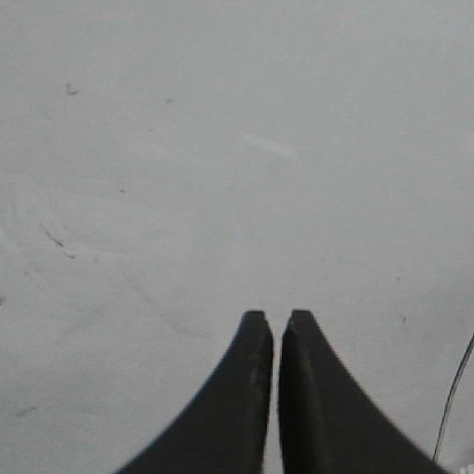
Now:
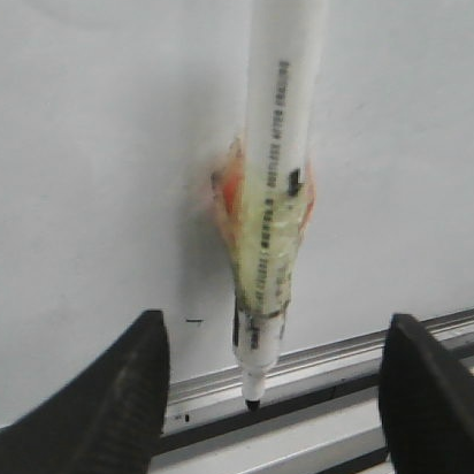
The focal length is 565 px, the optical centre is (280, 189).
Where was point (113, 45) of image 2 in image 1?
[202, 345]
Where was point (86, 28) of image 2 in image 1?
[192, 337]
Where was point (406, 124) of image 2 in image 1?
hidden
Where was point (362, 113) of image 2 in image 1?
hidden
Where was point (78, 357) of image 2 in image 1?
out of view
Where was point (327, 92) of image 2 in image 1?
hidden
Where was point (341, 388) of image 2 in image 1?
out of view
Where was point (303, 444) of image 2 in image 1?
out of view
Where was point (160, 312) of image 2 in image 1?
on the gripper
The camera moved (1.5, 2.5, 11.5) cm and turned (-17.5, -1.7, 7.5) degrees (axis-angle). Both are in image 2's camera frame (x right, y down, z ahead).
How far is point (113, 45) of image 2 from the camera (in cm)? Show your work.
Match in image 1: (202, 345)
Lens distortion: small
Without the rotation = (202, 345) rotated by (17.5, 1.7, -7.5) degrees = (231, 176)
Parallax in y = 176 - 45 = 131 px
Pixels from centre = 176 - 189 = -13 px
Depth = (focal length × move down - pixels from centre × move ahead) / parallax = (565 × 2.5 - (-13) × 11.5) / 131 = (1412.5 - (-149.5)) / 131 = 1562 / 131 = 11.9 cm
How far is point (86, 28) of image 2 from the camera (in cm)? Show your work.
Match in image 1: (192, 337)
Lens distortion: small
Without the rotation = (192, 337) rotated by (17.5, 1.7, -7.5) degrees = (220, 170)
Parallax in y = 170 - 28 = 142 px
Pixels from centre = 170 - 189 = -19 px
Depth = (focal length × move down - pixels from centre × move ahead) / parallax = (565 × 2.5 - (-19) × 11.5) / 142 = (1412.5 - (-218.5)) / 142 = 1631 / 142 = 11.5 cm
